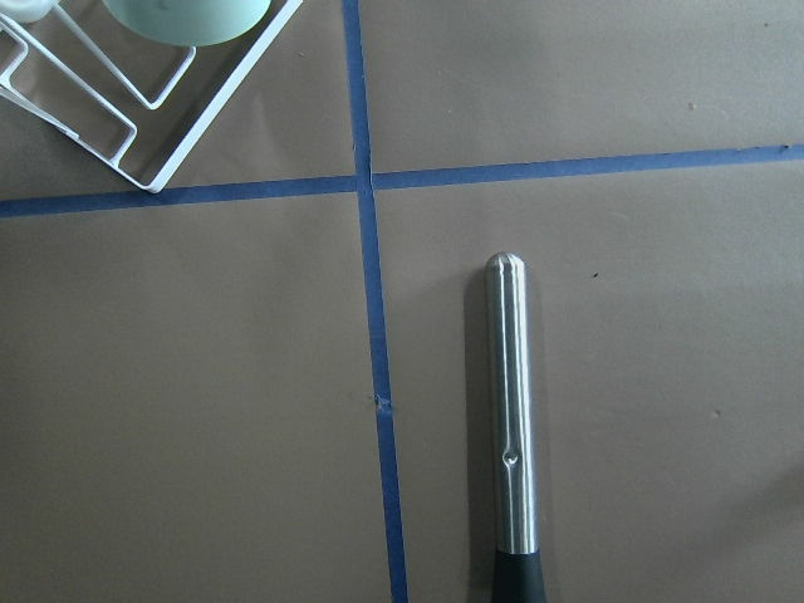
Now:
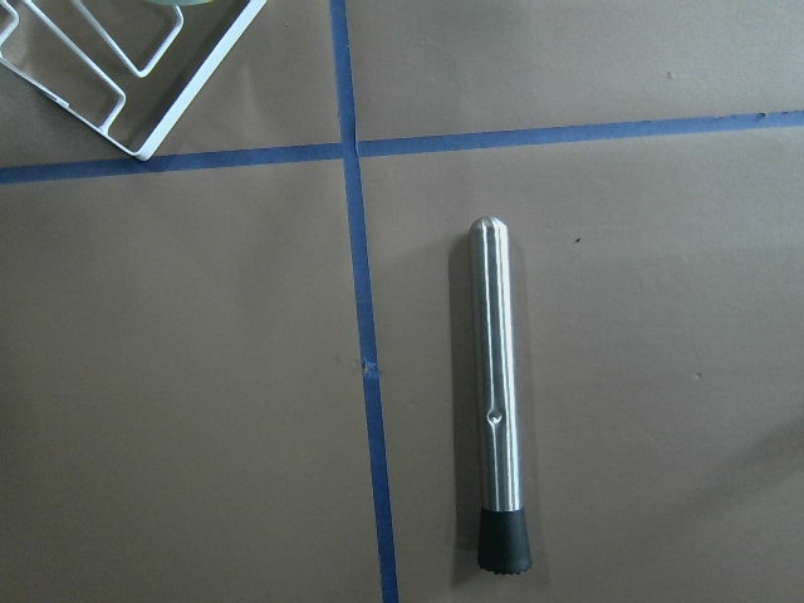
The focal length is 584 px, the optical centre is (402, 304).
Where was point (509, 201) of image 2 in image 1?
[526, 235]
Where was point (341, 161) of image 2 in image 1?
[355, 194]
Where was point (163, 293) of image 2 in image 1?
[174, 328]
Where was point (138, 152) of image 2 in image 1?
[149, 185]
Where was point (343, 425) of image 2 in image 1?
[356, 462]
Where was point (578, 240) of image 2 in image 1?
[596, 275]
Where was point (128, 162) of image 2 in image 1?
[139, 195]
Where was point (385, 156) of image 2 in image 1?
[399, 189]
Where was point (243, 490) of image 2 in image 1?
[254, 528]
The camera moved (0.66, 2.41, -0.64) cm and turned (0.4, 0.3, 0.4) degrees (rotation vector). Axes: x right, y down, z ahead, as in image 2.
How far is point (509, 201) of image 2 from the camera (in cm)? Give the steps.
Match in image 1: (526, 235)
Lens distortion: small
With the camera's turn undone = (526, 235) rotated by (-0.4, -0.3, -0.4) degrees = (522, 238)
Disparity in y = 238 - 201 = 37 px
Pixels from centre = 238 - 304 = -66 px
Depth = (focal length * move down - pixels from centre * move ahead) / disparity = (584 * 2.41 - (-66) * (-0.64)) / 37 = (1407.44 - 42.24) / 37 = 1365.2 / 37 = 36.9 cm
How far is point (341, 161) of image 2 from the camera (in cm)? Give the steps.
Match in image 1: (355, 194)
Lens distortion: small
With the camera's turn undone = (355, 194) rotated by (-0.4, -0.3, -0.4) degrees = (351, 199)
Disparity in y = 199 - 161 = 38 px
Pixels from centre = 199 - 304 = -105 px
Depth = (focal length * move down - pixels from centre * move ahead) / disparity = (584 * 2.41 - (-105) * (-0.64)) / 38 = (1407.44 - 67.2) / 38 = 1340.24 / 38 = 35.3 cm
